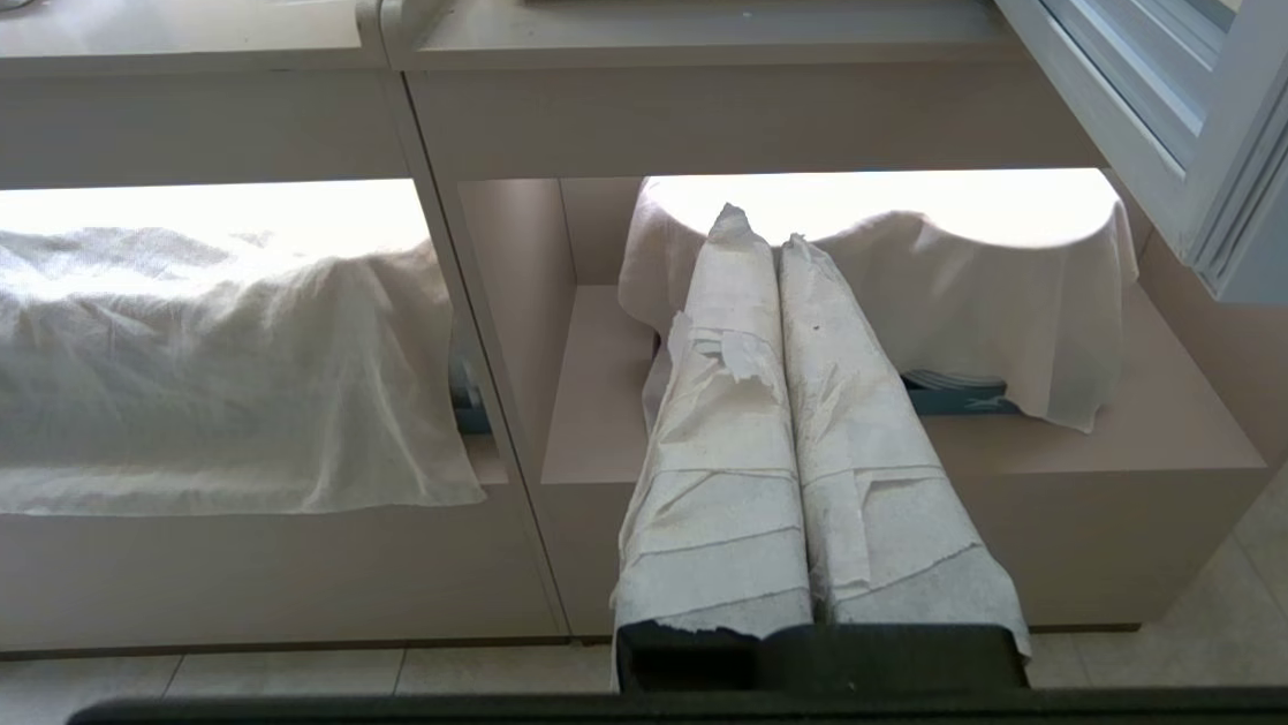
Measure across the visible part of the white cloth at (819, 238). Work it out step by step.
True size ~ 53.2 cm
Endpoints: (639, 198), (1121, 307)
Size in the image = sqrt((1121 - 639)**2 + (307 - 198)**2) = 494 px
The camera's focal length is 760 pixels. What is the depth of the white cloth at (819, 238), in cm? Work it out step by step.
Distance from the camera = focal length * true size / size in the image = 760 * 53.2 / 494 = 81.8 cm
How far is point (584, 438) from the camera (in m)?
0.890
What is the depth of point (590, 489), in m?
0.852
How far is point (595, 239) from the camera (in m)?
1.062
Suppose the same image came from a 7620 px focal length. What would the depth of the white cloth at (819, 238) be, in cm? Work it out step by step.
Distance from the camera = focal length * true size / size in the image = 7620 * 53.2 / 494 = 820.6 cm
